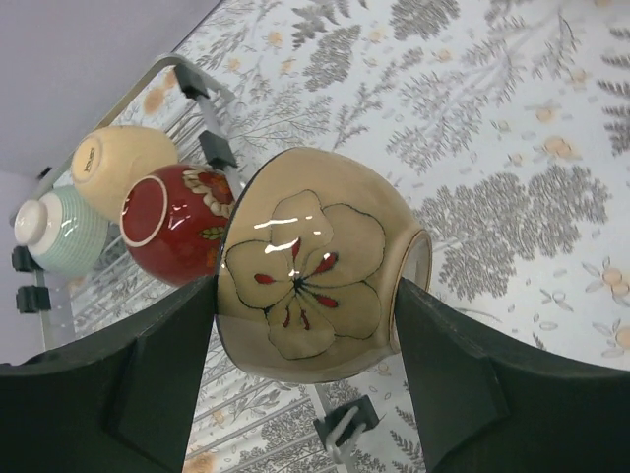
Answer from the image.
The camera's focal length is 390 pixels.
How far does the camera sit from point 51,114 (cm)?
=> Around 54.8 cm
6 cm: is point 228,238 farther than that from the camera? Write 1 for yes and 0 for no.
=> 1
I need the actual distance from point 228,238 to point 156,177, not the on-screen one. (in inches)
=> Around 7.7 in
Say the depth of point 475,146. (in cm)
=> Around 29.2 cm
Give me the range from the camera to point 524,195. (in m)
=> Around 0.270 m
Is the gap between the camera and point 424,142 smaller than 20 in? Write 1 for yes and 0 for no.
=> 1
